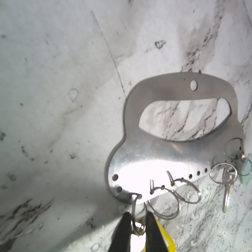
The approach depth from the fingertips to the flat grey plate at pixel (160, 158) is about 3.1 cm.
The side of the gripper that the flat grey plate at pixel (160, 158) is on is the right.
